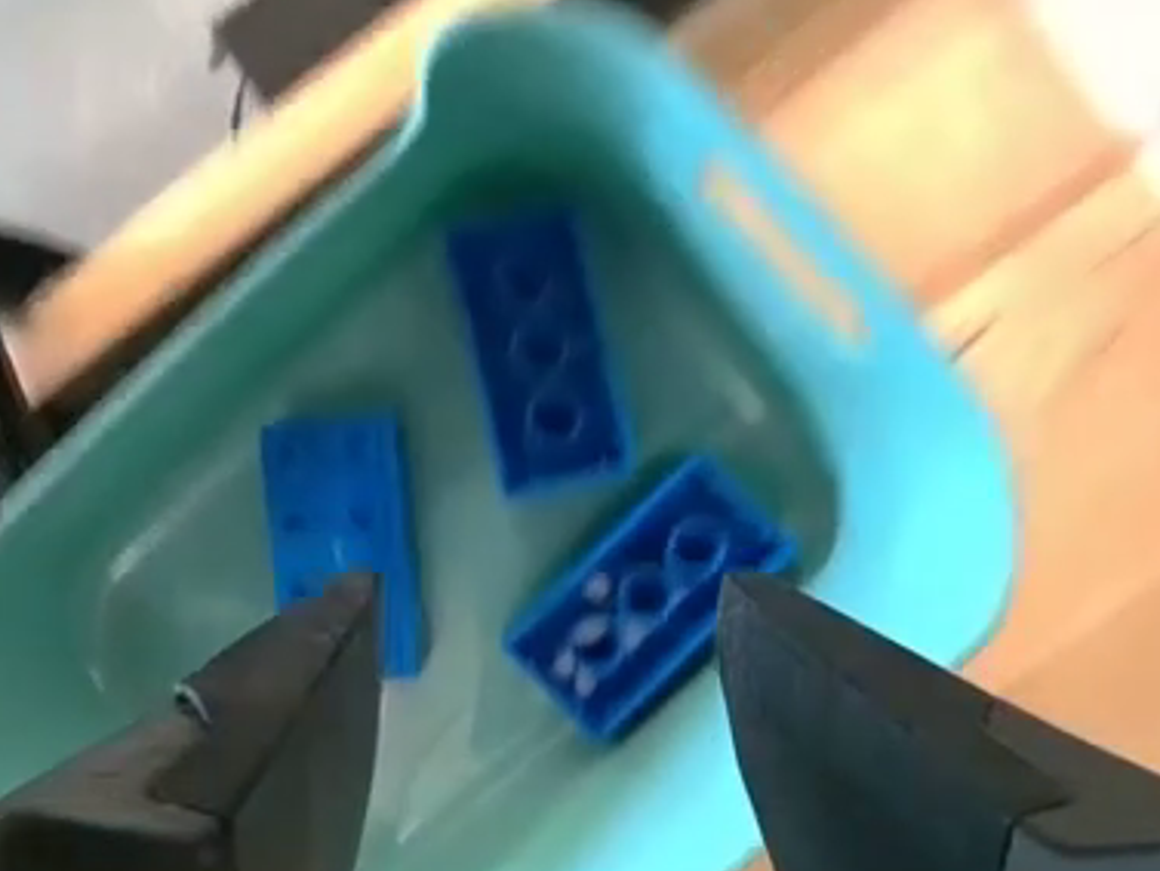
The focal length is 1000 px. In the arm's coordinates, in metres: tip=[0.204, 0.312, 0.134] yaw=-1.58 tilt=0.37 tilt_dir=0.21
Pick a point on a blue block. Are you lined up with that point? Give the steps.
Blue block: pixel (610, 638)
Going straight down, the gripper lands at: (567, 527)
Gap right in the picture ≈ 0.010 m
Gap up in the picture ≈ -0.025 m
Picture right, in the arm's axes = (cos(yaw), sin(yaw)) = (cos(-1.58), sin(-1.58)) = (-0.009, -1.000)
Picture up, in the arm's axes = (-sin(yaw), cos(yaw)) = (1.000, -0.009)
Move = gap right * picture right + gap up * picture up = 0.010 * (-0.009, -1.000) + (-0.025) * (1.000, -0.009) = (-0.025, -0.010) m
Goal = tip + move = (0.204, 0.312) + (-0.025, -0.010) = (0.179, 0.302) m
Length of the move = sqrt((-0.025)^2 + (-0.010)^2) = 0.027 m
Lined up (within 0.02 m)? 0.027 >= 0.02, so no
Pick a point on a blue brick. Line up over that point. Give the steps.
Blue brick: pixel (555, 420)
Going straight down, the gripper lands at: (567, 527)
Gap right in the picture ≈ -0.003 m
Gap up in the picture ≈ 0.027 m
Picture right, in the arm's axes = (cos(yaw), sin(yaw)) = (cos(-1.58), sin(-1.58)) = (-0.009, -1.000)
Picture up, in the arm's axes = (-sin(yaw), cos(yaw)) = (1.000, -0.009)
Move = gap right * picture right + gap up * picture up = -0.003 * (-0.009, -1.000) + 0.027 * (1.000, -0.009) = (0.027, 0.003) m
Goal = tip + move = (0.204, 0.312) + (0.027, 0.003) = (0.231, 0.315) m
Length of the move = sqrt(0.027^2 + 0.003^2) = 0.027 m
Lined up to begin with (within 0.02 m)? 0.027 >= 0.02, so no
